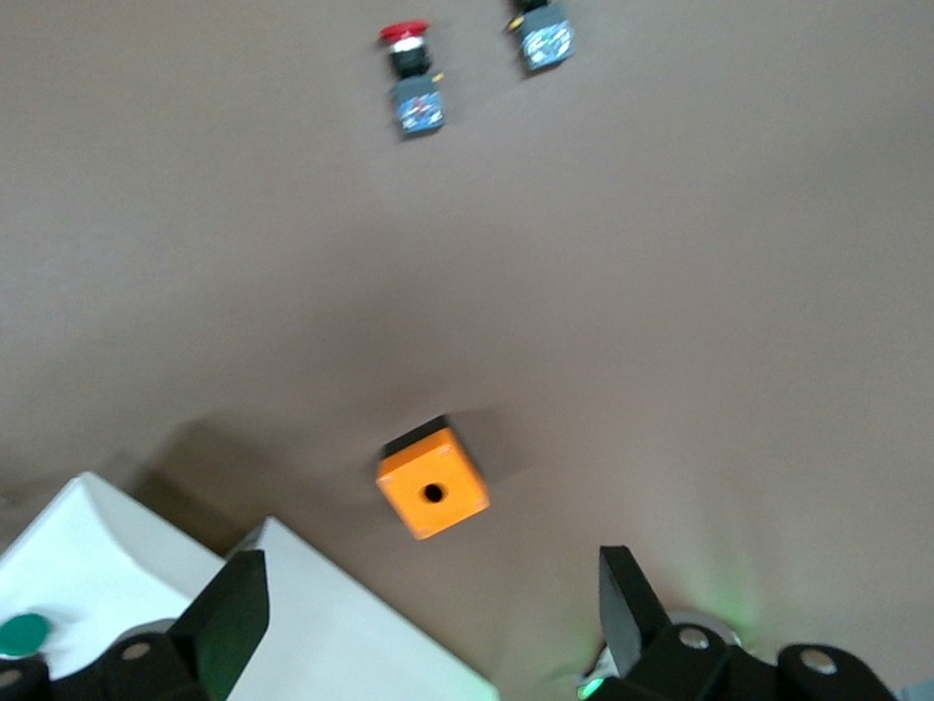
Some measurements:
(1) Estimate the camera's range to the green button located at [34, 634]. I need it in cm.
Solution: 48.2 cm
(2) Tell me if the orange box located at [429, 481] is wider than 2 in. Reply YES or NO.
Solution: YES
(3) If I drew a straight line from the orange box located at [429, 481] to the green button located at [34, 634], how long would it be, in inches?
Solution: 14.2 in
